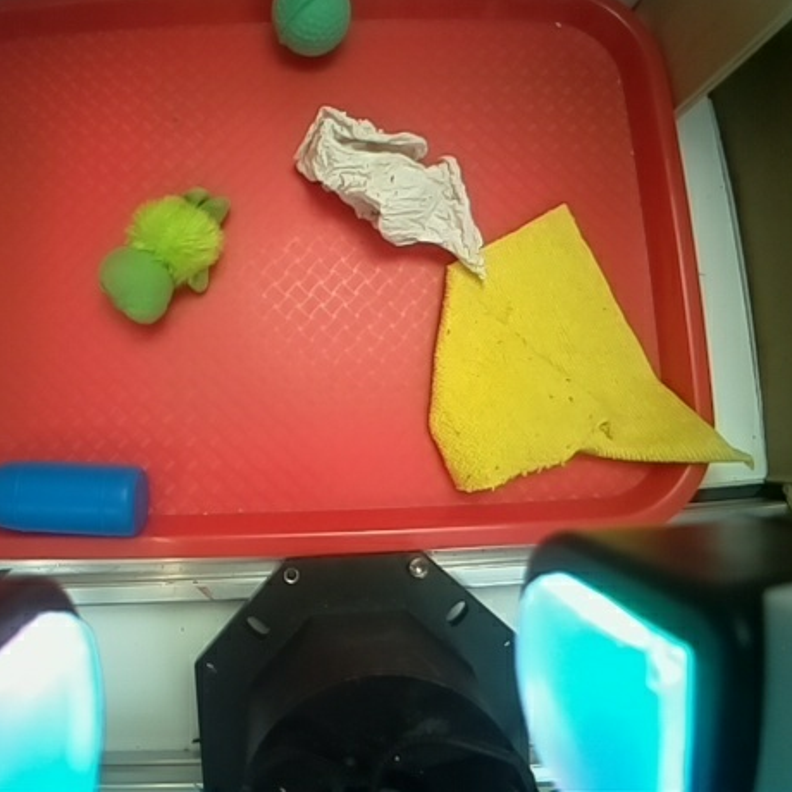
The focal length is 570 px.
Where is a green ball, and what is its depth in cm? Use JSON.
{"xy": [310, 11], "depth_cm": 28.4}
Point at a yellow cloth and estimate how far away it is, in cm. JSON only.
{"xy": [548, 362], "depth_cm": 28.3}
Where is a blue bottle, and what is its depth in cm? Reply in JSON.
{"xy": [40, 498], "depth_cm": 25.6}
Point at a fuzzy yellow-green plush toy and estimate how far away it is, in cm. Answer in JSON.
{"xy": [166, 255], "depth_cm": 27.0}
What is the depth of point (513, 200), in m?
0.298
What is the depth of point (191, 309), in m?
0.292
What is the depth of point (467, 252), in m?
0.278
